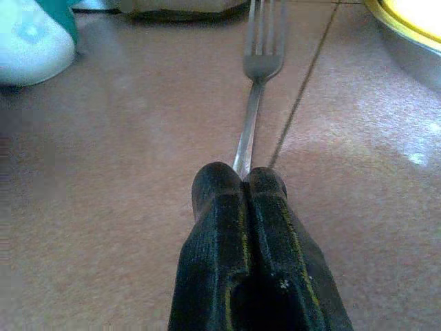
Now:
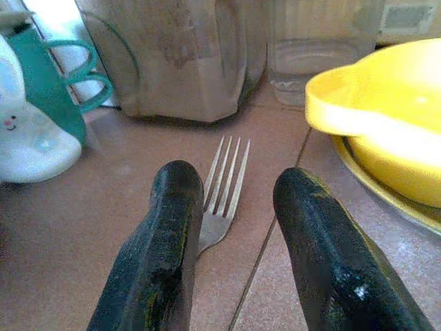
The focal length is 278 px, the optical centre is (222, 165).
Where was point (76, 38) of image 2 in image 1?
out of view
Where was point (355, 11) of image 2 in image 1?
out of view
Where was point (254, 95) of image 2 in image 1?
out of view
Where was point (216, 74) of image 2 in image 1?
out of view
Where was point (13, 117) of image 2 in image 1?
out of view
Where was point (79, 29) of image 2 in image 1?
out of view
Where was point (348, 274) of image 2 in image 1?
on the gripper
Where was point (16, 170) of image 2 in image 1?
[3, 64]
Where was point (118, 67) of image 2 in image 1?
out of view
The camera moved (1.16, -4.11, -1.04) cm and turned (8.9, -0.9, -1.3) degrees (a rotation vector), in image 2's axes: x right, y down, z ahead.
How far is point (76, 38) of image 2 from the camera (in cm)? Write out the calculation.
In image 1: out of view, so can't triangulate
Depth by eye ≈ 21.2 cm
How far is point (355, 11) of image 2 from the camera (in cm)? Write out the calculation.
In image 1: out of view, so can't triangulate
Depth by eye ≈ 23.3 cm
